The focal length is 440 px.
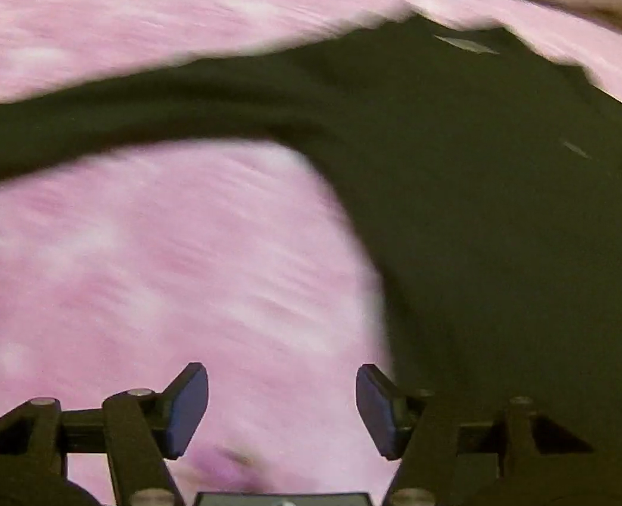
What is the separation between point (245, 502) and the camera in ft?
0.20

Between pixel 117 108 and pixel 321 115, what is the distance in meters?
0.19

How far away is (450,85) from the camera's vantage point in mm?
483

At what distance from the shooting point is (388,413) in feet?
0.34

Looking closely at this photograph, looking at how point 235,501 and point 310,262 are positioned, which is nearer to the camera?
point 235,501

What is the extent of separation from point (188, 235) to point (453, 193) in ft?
0.80

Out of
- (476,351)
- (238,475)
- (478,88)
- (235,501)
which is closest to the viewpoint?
(235,501)

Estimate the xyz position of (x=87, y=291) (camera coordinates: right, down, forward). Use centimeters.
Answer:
(-16.5, 2.7, 29.9)

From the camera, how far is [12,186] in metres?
0.33

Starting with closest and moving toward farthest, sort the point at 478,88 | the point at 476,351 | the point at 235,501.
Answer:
1. the point at 235,501
2. the point at 476,351
3. the point at 478,88

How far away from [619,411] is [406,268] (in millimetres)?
253

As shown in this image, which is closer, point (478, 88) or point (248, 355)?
point (248, 355)

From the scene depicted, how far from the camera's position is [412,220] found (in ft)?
1.24

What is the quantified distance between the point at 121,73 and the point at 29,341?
271mm

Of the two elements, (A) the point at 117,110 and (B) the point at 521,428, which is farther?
(A) the point at 117,110

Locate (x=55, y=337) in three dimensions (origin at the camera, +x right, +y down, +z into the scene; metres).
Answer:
(-0.183, 0.059, 0.277)

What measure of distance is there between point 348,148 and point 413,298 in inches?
5.89

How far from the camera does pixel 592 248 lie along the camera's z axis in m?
0.41

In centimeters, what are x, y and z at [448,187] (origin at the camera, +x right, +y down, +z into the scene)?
(13.1, -6.3, 40.6)

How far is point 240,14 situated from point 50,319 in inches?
16.57

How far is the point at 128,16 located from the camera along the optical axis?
1.534 ft

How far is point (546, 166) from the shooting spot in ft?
1.48

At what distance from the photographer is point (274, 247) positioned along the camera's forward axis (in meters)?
0.34
